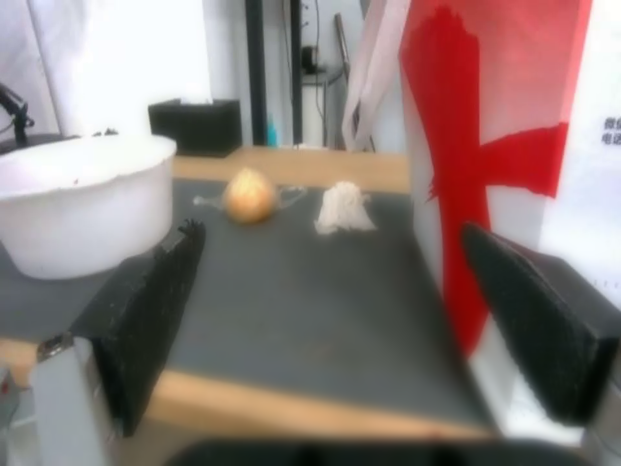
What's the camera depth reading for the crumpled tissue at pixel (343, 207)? 522 millimeters
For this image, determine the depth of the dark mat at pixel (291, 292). 374 millimeters
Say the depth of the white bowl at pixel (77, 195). 343 millimeters
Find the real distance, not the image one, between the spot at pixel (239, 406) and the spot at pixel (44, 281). 321 millimeters
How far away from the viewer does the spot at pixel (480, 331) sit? 235 millimeters
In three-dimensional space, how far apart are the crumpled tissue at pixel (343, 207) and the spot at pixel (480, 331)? 308 millimeters
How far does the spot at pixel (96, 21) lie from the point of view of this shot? 888 millimeters
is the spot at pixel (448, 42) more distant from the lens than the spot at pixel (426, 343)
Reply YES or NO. NO
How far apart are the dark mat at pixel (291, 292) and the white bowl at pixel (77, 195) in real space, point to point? 249 millimeters
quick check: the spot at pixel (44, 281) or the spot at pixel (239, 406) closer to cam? the spot at pixel (239, 406)
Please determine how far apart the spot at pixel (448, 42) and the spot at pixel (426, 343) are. 201 millimeters
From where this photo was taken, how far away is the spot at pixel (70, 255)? 370 millimeters
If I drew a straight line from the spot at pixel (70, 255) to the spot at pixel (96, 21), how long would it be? 768 millimeters
